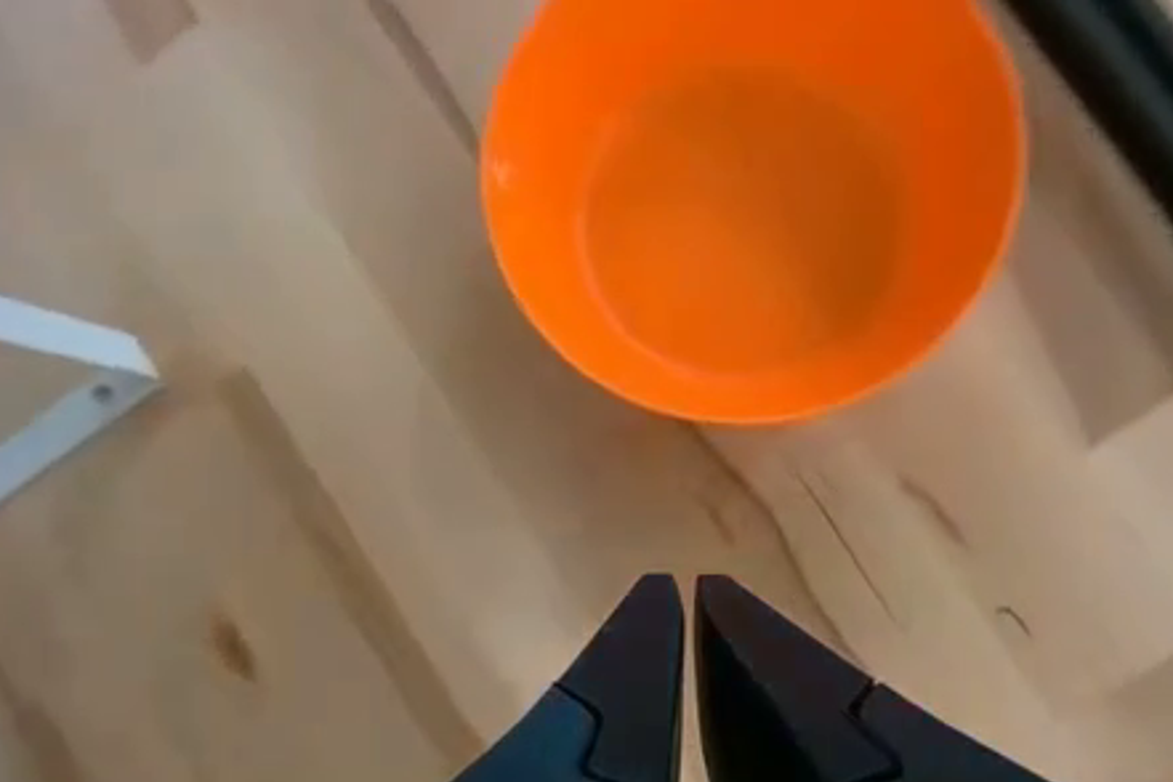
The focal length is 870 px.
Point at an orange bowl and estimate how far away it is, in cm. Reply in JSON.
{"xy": [759, 150], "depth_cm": 23.4}
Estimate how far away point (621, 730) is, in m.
0.067
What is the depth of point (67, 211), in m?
0.261
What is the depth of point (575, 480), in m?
0.238
